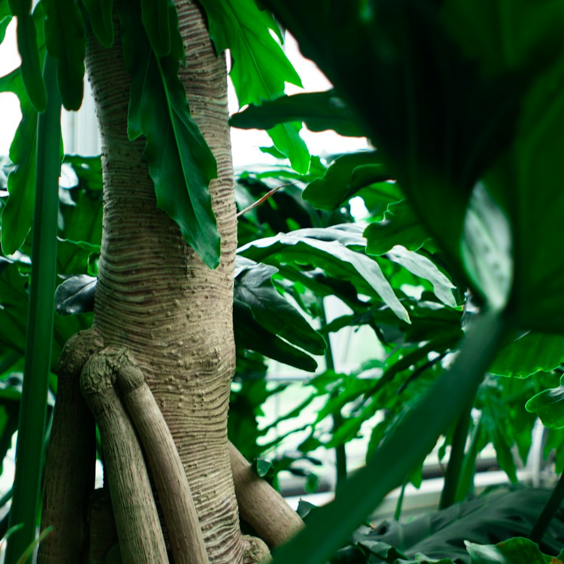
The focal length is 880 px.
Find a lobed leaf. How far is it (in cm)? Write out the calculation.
Pixel: (329, 260)
Edges: (256, 239), (408, 317)
Apparent size = √((408 − 256)² + (317 − 239)²) = 171 px
Actual size ≈ 21.6 cm
Distance from the camera = focal length × actual size / apparent size = 880 × 21.6 / 171 = 111.2 cm
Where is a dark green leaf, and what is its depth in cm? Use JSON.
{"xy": [169, 128], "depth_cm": 89.8}
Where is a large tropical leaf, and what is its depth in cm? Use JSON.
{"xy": [246, 49], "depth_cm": 106.3}
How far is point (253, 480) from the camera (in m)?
1.085
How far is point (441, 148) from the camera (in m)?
0.511
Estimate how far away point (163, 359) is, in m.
0.969
